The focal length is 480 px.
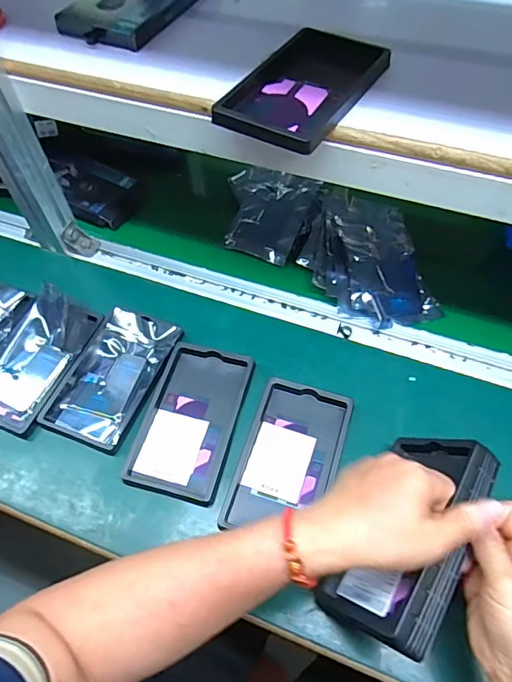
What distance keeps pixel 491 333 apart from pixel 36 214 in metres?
0.560

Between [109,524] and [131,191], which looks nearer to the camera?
[109,524]

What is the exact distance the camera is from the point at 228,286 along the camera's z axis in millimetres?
604

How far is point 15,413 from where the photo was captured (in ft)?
1.658

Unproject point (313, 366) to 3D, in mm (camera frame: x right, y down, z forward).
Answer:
(64, 28, 531)

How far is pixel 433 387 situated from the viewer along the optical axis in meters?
0.512

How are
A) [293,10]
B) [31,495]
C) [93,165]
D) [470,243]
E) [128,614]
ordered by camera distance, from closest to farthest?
[128,614] → [31,495] → [293,10] → [470,243] → [93,165]

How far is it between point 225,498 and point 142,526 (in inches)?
3.20

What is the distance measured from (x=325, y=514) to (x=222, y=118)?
1.046 ft

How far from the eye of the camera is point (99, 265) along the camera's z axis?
63.6 cm

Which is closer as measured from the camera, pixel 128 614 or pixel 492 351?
pixel 128 614

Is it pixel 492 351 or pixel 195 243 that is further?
pixel 195 243

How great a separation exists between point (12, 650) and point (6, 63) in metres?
0.501

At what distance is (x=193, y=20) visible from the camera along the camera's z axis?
1.688 feet

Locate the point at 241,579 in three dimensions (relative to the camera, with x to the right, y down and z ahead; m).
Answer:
(-0.010, 0.157, 0.314)

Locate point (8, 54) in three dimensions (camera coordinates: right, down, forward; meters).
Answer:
(-0.241, -0.279, 0.464)

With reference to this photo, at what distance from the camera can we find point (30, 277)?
64.0cm

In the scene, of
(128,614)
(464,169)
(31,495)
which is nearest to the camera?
(128,614)

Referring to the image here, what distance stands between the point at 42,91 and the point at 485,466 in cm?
54.7

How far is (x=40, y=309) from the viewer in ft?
1.840

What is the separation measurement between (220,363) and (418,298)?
250 millimetres

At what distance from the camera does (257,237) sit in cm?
62.9

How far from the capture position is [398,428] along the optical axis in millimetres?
480
